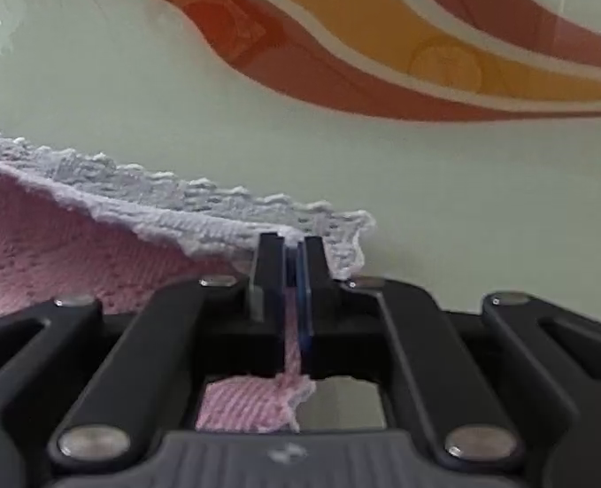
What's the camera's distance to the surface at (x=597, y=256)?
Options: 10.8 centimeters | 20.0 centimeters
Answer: 20.0 centimeters
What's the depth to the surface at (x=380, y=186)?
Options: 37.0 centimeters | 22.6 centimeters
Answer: 22.6 centimeters
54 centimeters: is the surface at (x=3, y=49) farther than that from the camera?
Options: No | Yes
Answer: No
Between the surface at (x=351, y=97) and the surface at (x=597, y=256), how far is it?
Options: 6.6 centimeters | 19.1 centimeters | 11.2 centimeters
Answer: 11.2 centimeters
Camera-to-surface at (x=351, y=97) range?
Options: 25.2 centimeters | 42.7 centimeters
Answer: 25.2 centimeters
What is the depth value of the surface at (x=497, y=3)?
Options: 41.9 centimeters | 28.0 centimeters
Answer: 28.0 centimeters
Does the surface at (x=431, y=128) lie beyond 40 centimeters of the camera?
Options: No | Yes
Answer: No
